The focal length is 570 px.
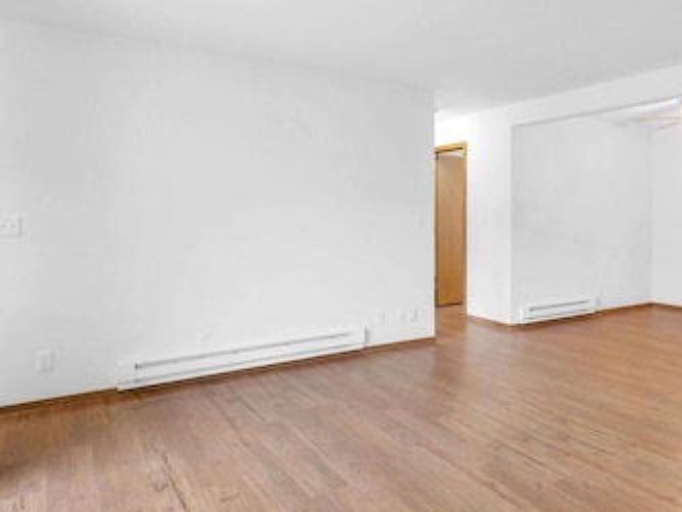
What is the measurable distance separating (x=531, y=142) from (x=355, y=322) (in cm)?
280

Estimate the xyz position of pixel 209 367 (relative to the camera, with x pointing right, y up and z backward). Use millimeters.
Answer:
(-903, -808, -4556)

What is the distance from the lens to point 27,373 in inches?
163

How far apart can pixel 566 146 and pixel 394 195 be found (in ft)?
8.02

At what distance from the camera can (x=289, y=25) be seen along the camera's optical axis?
365cm

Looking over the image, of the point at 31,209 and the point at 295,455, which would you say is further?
the point at 31,209

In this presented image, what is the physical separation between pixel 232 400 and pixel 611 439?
2451mm

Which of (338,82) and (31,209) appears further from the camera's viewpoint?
(338,82)

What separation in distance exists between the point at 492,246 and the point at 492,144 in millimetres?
1149

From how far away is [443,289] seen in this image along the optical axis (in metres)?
7.59

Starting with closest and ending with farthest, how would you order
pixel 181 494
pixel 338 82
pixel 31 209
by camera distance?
pixel 181 494 → pixel 31 209 → pixel 338 82

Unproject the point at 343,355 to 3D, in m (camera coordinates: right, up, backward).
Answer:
(0.07, -0.84, -5.04)

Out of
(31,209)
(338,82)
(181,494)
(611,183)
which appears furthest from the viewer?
(611,183)

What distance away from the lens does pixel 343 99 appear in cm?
492

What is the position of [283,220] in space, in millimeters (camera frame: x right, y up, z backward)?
(-412, 301, -4779)

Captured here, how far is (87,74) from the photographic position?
4.16m

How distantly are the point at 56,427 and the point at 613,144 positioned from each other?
6.18 meters

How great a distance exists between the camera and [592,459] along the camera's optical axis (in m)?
2.75

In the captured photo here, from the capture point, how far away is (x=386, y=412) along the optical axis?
12.0ft

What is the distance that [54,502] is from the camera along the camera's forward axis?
2.86 meters

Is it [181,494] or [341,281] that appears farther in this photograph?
[341,281]

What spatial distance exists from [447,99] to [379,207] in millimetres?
1412

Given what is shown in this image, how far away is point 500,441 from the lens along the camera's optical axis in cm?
307
